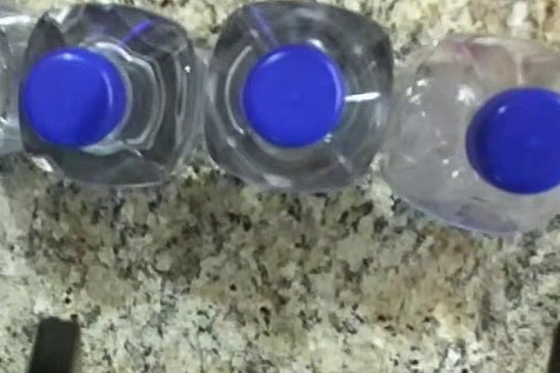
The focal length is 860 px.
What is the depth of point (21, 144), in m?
0.331
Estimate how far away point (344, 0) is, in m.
0.410
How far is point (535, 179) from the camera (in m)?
0.241
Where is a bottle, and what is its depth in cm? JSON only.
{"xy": [302, 60], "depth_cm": 24.5}
